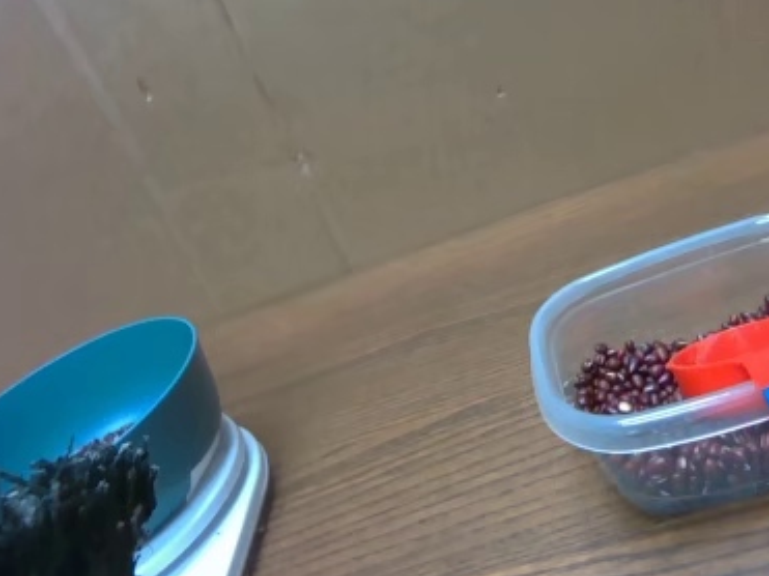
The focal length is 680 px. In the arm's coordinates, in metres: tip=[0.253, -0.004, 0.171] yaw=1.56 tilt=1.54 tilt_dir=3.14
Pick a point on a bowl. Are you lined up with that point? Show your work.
Bowl: at (133, 380)
Where the gripper would land if lowered vertically: below the picture
Offset right in the picture ≈ -0.287 m
Offset up in the picture ≈ 0.281 m
Picture right, in the arm's axes = (cos(yaw), sin(yaw)) = (cos(1.56), sin(1.56)) = (0.011, 1.000)
Picture up, in the arm's axes = (-sin(yaw), cos(yaw)) = (-1.000, 0.011)
Move = offset right × picture right + offset up × picture up = -0.287 × (0.011, 1.000) + 0.281 × (-1.000, 0.011) = (-0.284, -0.284) m
Target = tip + move = (0.253, -0.004) + (-0.284, -0.284) = (-0.031, -0.288) m
Length of the move = √((-0.284)² + (-0.284)²) = 0.402 m
Lined up (within 0.02 m)? 0.402 ≥ 0.02, so no
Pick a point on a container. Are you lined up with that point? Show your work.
Container: at (695, 454)
Where the gripper would land if lowered vertically: below the picture
Offset right in the picture ≈ 0.037 m
Offset up in the picture ≈ 0.122 m
Picture right, in the arm's axes = (cos(yaw), sin(yaw)) = (cos(1.56), sin(1.56)) = (0.011, 1.000)
Picture up, in the arm's axes = (-sin(yaw), cos(yaw)) = (-1.000, 0.011)
Move = offset right × picture right + offset up × picture up = 0.037 × (0.011, 1.000) + 0.122 × (-1.000, 0.011) = (-0.122, 0.038) m
Target = tip + move = (0.253, -0.004) + (-0.122, 0.038) = (0.131, 0.034) m
Length of the move = √((-0.122)² + 0.038²) = 0.128 m
Lined up (within 0.02 m)? 0.128 ≥ 0.02, so no
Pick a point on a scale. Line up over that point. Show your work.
Scale: at (191, 560)
Where the gripper would land if lowered vertically: below the picture
Offset right in the picture ≈ -0.217 m
Offset up in the picture ≈ 0.160 m
Picture right, in the arm's axes = (cos(yaw), sin(yaw)) = (cos(1.56), sin(1.56)) = (0.011, 1.000)
Picture up, in the arm's axes = (-sin(yaw), cos(yaw)) = (-1.000, 0.011)
Move = offset right × picture right + offset up × picture up = -0.217 × (0.011, 1.000) + 0.160 × (-1.000, 0.011) = (-0.162, -0.215) m
Target = tip + move = (0.253, -0.004) + (-0.162, -0.215) = (0.091, -0.219) m
Length of the move = √((-0.162)² + (-0.215)²) = 0.269 m
Lined up to begin with (within 0.02 m)? 0.269 ≥ 0.02, so no
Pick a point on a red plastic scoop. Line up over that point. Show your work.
Red plastic scoop: at (767, 365)
Where the gripper would land if lowered vertically: below the picture
Offset right in the picture ≈ 0.072 m
Offset up in the picture ≈ 0.130 m
Picture right, in the arm's axes = (cos(yaw), sin(yaw)) = (cos(1.56), sin(1.56)) = (0.011, 1.000)
Picture up, in the arm's axes = (-sin(yaw), cos(yaw)) = (-1.000, 0.011)
Move = offset right × picture right + offset up × picture up = 0.072 × (0.011, 1.000) + 0.130 × (-1.000, 0.011) = (-0.129, 0.073) m
Target = tip + move = (0.253, -0.004) + (-0.129, 0.073) = (0.124, 0.069) m
Length of the move = √((-0.129)² + 0.073²) = 0.148 m
Lined up to begin with (within 0.02 m)? 0.148 ≥ 0.02, so no
